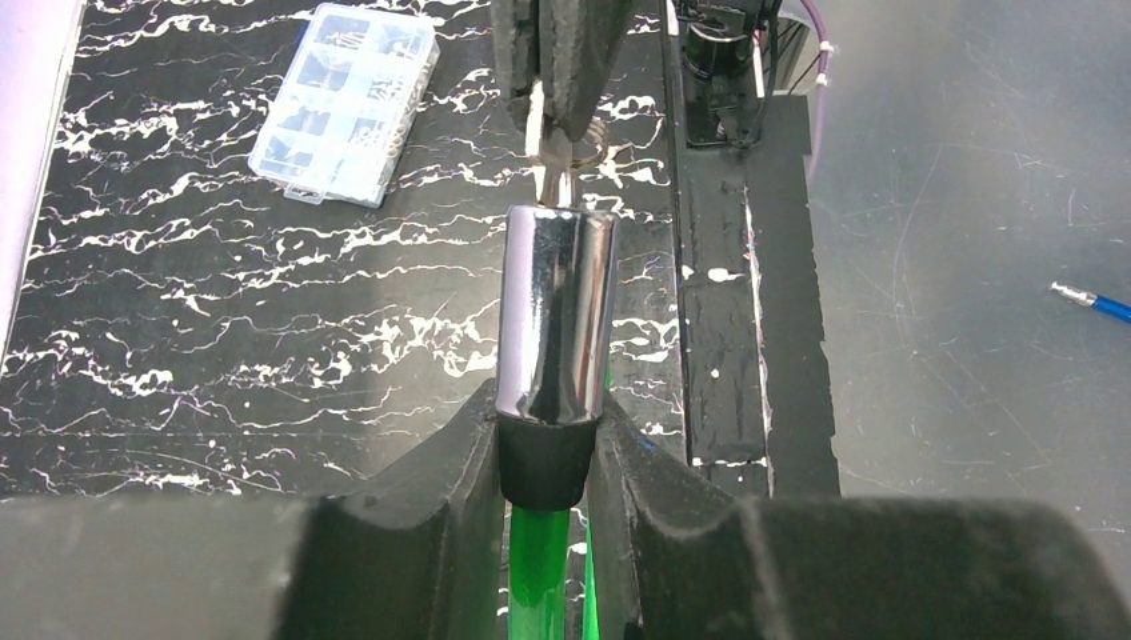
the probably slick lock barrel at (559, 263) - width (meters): 0.020
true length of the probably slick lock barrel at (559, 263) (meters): 0.055
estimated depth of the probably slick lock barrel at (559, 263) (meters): 0.102
